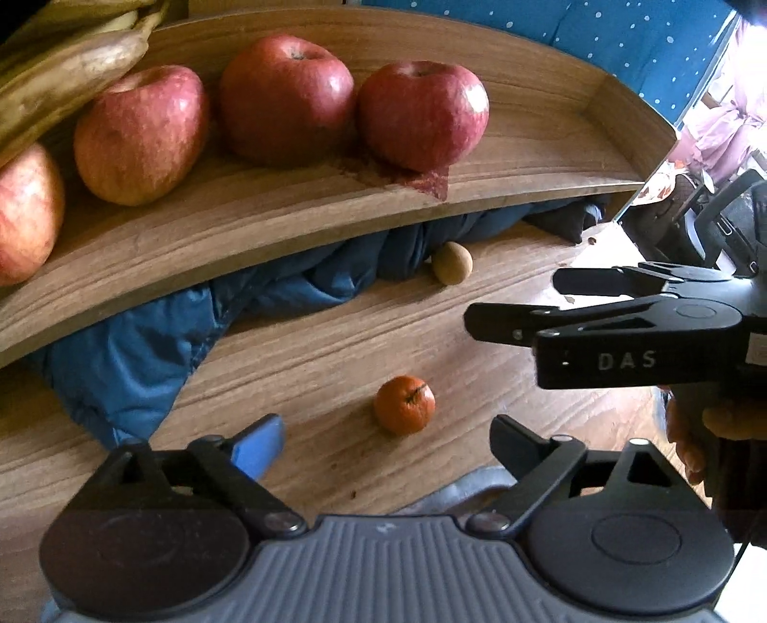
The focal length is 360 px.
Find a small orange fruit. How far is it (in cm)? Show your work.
Location: (404, 405)
Opposite edges: (377, 421), (431, 390)
Apparent size = sqrt((431 - 377)^2 + (421 - 390)^2) = 62 px
Actual size: about 3.1 cm
Depth = focal length * actual size / apparent size = 360 * 3.1 / 62 = 18.0 cm
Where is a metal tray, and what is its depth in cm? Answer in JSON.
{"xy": [460, 489], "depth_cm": 15.9}
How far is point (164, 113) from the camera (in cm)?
9.6
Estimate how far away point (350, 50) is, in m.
0.16
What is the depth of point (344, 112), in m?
0.14
